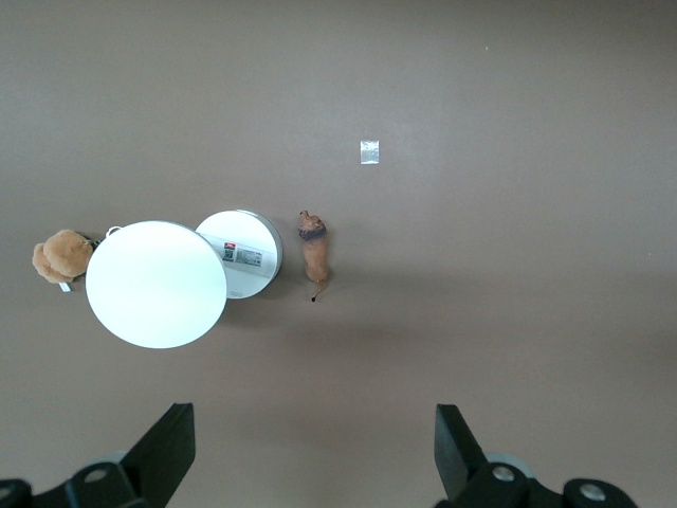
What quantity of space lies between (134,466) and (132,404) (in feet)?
1.91

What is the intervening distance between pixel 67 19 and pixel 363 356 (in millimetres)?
592

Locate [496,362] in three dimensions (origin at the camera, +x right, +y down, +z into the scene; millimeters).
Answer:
(219, 147, 577)

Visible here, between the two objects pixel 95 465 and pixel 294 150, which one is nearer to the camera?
pixel 95 465

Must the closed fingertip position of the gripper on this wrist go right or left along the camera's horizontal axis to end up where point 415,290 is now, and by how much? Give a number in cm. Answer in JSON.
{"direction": "right", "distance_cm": 11.1}

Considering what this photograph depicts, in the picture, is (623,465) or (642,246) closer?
(642,246)

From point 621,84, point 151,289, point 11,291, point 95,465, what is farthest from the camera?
point 11,291

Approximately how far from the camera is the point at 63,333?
596 mm

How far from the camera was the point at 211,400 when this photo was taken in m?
0.60

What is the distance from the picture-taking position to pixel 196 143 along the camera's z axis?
544 millimetres

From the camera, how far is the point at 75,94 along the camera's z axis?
53.9 cm

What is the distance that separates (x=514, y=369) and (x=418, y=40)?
46.1cm

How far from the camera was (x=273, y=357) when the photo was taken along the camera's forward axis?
589mm

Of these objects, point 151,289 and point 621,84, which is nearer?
point 151,289

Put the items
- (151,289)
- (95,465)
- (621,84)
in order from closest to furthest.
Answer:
(95,465), (151,289), (621,84)

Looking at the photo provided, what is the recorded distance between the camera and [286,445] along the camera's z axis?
24.05 inches

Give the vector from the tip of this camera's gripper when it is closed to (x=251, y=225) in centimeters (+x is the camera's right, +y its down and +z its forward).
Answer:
(-10.6, -10.4, 36.1)

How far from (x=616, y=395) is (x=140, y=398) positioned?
27.26 inches

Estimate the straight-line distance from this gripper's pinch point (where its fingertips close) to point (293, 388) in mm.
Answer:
454

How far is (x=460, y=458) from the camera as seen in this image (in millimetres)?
116

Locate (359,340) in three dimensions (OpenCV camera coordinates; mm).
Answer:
(24, 115, 580)

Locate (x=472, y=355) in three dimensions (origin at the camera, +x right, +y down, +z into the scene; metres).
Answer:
(0.184, 0.136, 0.577)

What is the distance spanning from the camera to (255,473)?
0.62 m

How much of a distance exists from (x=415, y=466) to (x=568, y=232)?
0.40 meters

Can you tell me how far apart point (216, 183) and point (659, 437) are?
0.72 m

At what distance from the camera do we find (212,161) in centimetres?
54.7

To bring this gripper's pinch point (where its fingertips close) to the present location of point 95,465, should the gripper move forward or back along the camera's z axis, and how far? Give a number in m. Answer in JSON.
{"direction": "back", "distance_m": 0.058}
